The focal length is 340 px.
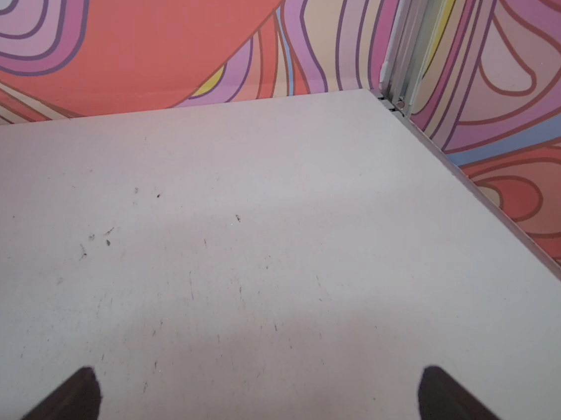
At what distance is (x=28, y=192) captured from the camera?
273 mm

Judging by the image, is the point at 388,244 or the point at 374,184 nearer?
the point at 388,244

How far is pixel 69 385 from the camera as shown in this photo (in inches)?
3.29

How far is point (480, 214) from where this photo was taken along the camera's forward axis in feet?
0.920

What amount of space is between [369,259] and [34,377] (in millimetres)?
212

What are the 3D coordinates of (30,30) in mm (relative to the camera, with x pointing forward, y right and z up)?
(331, -264, 177)

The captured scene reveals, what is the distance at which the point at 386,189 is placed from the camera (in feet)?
0.974

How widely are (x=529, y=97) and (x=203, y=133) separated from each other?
30.6cm

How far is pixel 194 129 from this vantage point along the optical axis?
0.351 m

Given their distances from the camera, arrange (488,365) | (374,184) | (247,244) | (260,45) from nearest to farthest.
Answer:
(488,365) → (247,244) → (374,184) → (260,45)

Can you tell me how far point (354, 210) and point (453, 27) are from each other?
252 mm

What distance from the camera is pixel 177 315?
0.206 meters

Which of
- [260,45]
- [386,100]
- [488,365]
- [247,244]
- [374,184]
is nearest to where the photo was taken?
[488,365]

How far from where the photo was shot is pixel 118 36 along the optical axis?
1.152 feet

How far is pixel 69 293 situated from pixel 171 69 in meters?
0.269

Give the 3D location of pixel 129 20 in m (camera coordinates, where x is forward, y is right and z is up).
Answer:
(0.344, -0.163, 0.191)

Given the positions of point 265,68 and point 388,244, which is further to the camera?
point 265,68

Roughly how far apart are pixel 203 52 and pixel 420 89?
0.922 feet

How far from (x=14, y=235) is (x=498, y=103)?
1.436 ft

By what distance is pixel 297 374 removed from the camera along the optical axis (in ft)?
0.614

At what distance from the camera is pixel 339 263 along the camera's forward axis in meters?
0.240

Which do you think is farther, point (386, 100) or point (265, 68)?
point (386, 100)

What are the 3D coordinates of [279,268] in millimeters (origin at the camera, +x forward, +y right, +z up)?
(234, -2, -37)
